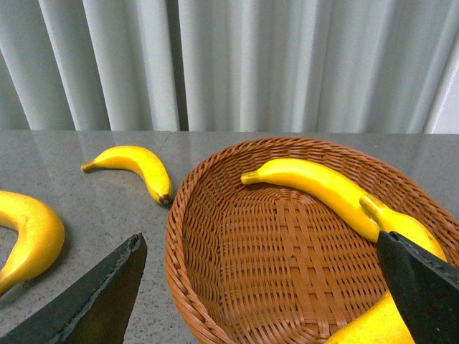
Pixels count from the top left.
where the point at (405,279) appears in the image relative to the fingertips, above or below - below
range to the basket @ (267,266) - 27.6 centimeters
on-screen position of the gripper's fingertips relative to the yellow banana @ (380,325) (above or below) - above
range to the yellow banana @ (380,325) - 18.1 centimeters
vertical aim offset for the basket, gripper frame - 14.5 centimeters down
